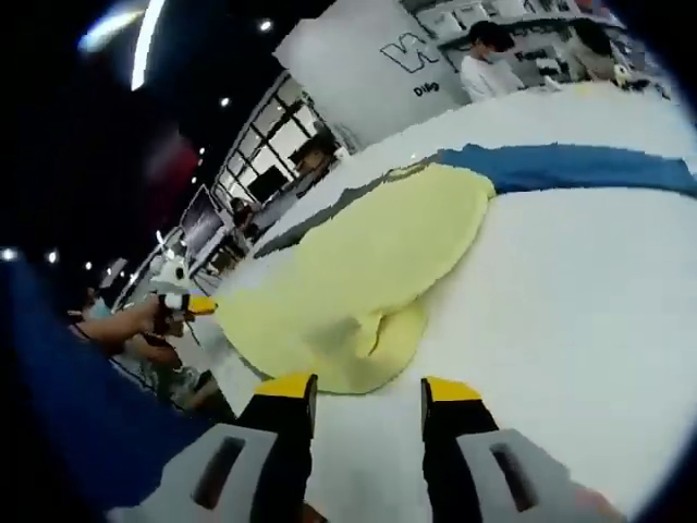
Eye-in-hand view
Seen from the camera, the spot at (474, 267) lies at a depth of 17 centimeters.
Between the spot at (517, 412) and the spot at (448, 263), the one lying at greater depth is the spot at (448, 263).
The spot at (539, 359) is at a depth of 9 centimeters.
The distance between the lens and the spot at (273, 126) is 355 centimeters.
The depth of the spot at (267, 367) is 21 centimeters.
